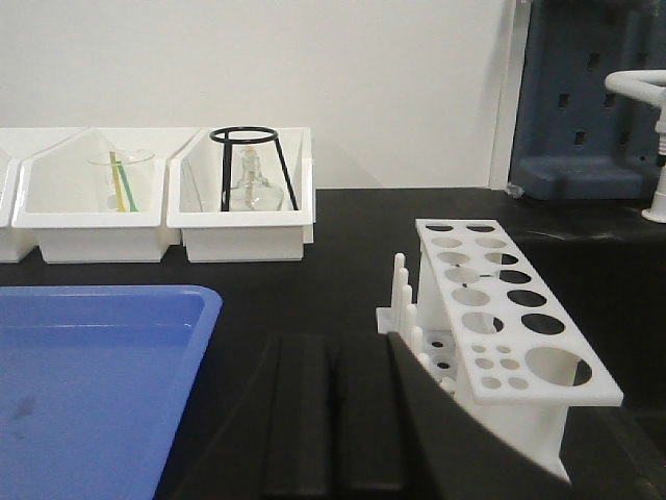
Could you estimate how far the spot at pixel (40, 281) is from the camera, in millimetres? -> 546 mm
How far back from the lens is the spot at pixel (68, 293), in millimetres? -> 459 mm
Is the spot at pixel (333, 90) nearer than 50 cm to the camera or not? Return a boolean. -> False
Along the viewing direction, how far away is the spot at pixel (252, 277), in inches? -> 21.7 in
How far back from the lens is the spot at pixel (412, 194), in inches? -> 31.8 in
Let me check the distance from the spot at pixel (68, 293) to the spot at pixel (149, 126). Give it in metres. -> 0.405 m
